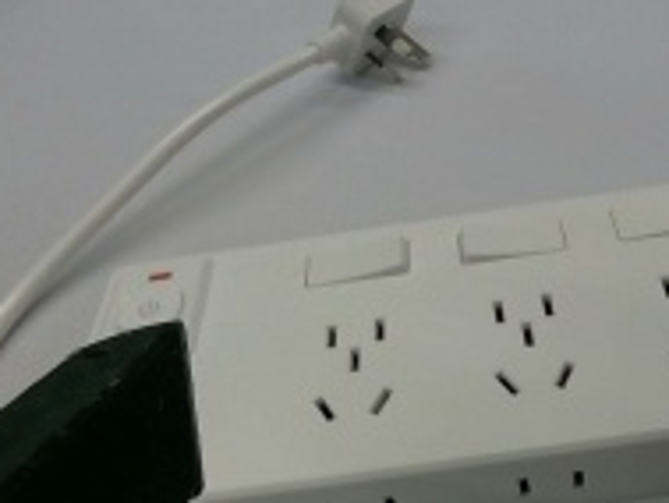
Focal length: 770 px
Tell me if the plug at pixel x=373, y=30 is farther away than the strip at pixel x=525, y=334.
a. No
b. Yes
b.
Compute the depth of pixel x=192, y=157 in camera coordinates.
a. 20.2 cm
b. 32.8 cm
b.
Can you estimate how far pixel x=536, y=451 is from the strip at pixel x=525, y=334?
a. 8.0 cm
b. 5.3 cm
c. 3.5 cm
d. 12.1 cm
c.
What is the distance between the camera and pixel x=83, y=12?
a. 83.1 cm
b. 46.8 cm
b.
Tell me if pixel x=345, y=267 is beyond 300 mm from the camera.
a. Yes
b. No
b.
